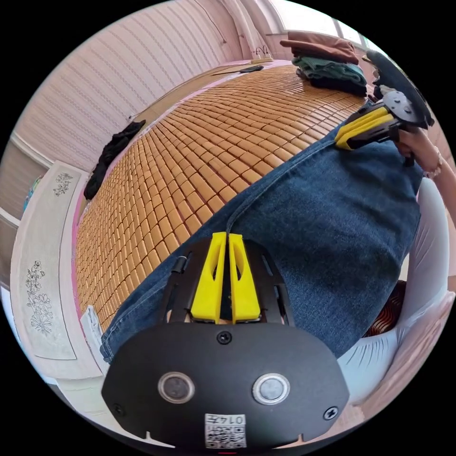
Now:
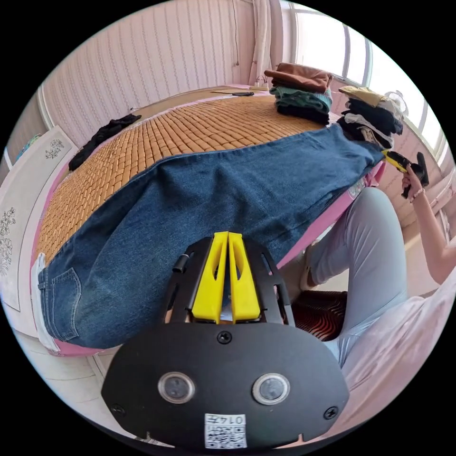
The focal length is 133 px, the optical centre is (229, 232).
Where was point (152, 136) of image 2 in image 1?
[176, 141]
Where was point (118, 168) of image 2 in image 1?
[150, 194]
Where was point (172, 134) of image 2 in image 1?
[204, 133]
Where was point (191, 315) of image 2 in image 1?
on the gripper
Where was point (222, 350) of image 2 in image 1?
on the gripper
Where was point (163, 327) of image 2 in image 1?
on the gripper
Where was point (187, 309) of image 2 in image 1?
on the gripper
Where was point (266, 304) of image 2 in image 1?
on the gripper
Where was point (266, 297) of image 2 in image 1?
on the gripper
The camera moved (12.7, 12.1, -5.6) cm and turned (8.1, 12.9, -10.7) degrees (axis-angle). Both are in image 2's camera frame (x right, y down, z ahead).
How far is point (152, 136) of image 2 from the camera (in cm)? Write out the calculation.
In image 1: (176, 141)
Lens distortion: too large to triangulate
Depth by eye ~ 43.8 cm
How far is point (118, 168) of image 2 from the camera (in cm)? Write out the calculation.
In image 1: (150, 194)
Lens distortion: too large to triangulate
Depth by eye ~ 34.7 cm
